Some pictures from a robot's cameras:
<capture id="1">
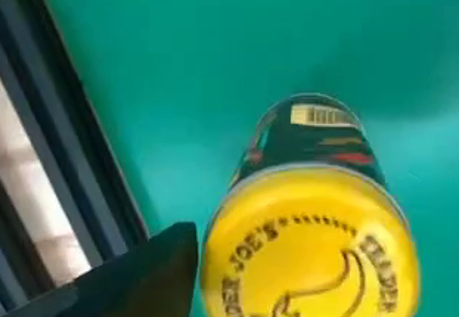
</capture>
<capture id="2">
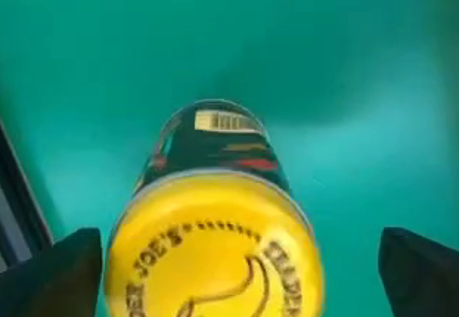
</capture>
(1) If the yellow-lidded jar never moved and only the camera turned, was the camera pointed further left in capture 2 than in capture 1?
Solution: no
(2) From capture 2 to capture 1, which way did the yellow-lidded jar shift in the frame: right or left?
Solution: right
